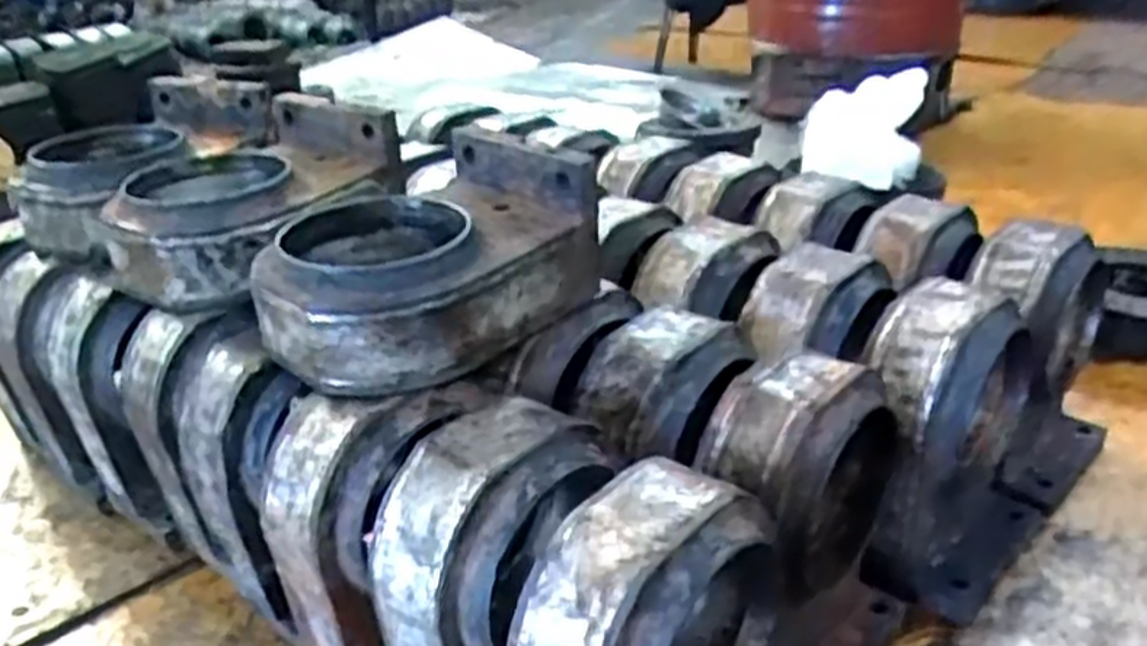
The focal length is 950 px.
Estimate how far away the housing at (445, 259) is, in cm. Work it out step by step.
Endpoints: (267, 351), (594, 167)
Actual size ~ 36.6 cm
Size in pixels = sqrt((594 - 267)**2 + (351 - 167)**2) = 375 px
Depth = focal length * actual size / size in pixels = 950 * 36.6 / 375 = 92.7 cm
